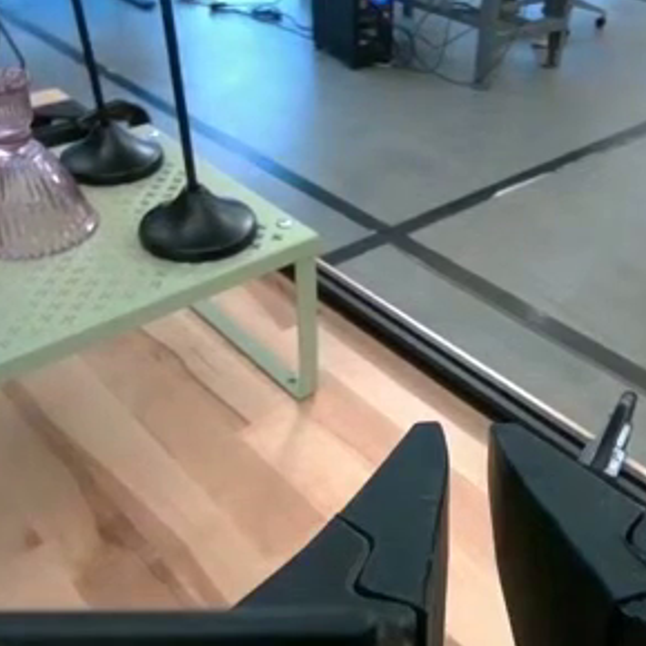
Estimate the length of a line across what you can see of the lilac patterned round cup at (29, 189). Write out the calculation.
True size ≈ 9.9 cm
Opposite edges: (12, 68), (39, 256)
Size in pixels = sqrt((39 - 12)^2 + (256 - 68)^2) = 190 px
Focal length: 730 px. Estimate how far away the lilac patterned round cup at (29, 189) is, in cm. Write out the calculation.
Distance from the camera = focal length * true size / size in pixels = 730 * 9.9 / 190 = 38.0 cm
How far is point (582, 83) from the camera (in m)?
3.528
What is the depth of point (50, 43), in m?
3.560
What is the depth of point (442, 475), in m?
0.086
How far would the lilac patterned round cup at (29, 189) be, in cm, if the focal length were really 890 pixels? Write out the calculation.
Distance from the camera = focal length * true size / size in pixels = 890 * 9.9 / 190 = 46.4 cm
